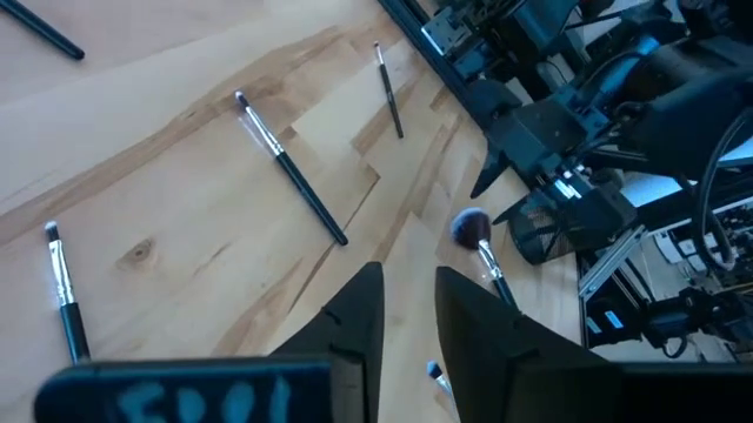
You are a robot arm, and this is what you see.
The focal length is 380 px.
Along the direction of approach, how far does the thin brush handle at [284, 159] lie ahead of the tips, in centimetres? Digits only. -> 18
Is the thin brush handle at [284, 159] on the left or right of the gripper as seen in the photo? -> left
